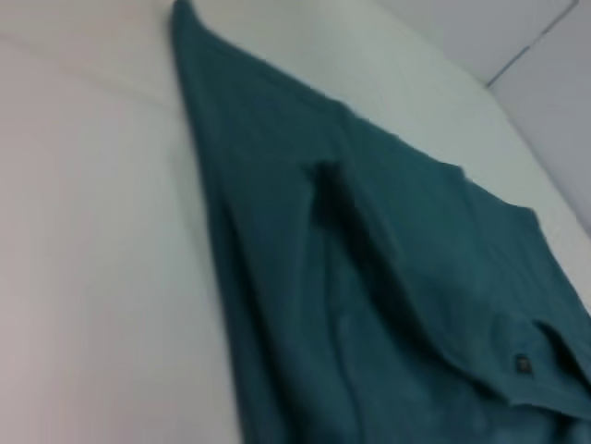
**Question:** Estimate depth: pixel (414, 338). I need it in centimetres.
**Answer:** The depth is 33.6 centimetres.

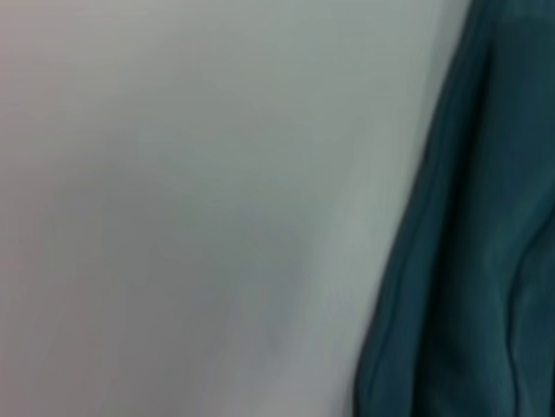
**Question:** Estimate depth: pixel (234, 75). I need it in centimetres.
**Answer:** The depth is 17.2 centimetres.

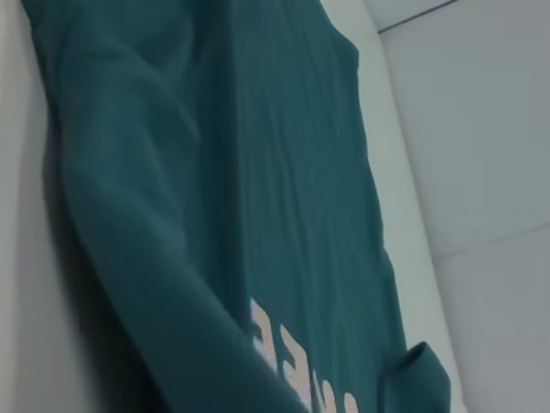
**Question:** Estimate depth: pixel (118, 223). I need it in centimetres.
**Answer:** The depth is 25.2 centimetres.

